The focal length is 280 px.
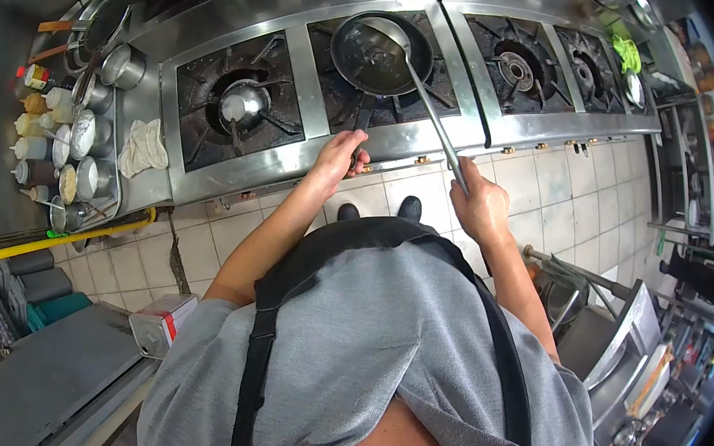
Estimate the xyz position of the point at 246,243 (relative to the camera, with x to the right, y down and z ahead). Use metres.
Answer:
(-0.157, 0.030, 0.377)

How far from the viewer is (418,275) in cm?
26.6

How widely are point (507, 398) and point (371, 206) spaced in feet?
3.865

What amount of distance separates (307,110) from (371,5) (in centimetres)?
33.8

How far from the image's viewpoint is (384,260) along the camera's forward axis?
28.6cm

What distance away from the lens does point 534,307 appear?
34.4 cm

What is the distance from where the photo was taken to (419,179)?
1343 millimetres

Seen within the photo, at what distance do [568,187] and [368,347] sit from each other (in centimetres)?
177.8

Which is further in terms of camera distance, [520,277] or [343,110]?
[343,110]

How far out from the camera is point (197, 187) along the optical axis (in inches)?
22.56

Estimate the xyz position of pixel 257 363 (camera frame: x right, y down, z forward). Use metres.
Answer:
(-0.069, 0.102, 0.175)

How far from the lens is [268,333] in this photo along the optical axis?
0.201 metres

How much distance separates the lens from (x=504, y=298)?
370 millimetres

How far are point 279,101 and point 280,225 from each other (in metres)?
0.320

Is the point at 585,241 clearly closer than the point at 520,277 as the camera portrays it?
No

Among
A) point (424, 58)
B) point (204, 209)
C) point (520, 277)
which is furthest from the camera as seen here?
point (204, 209)

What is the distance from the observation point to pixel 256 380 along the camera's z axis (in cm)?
16.3

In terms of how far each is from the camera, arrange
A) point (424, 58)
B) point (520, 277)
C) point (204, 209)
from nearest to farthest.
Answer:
point (520, 277), point (424, 58), point (204, 209)

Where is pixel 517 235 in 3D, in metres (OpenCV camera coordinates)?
(0.900, 0.068, 1.373)

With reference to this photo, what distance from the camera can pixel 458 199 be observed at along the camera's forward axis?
419 mm

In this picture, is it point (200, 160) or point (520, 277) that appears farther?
point (200, 160)

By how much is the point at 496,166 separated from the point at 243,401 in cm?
147.5

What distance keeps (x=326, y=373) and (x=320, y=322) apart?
0.162 ft
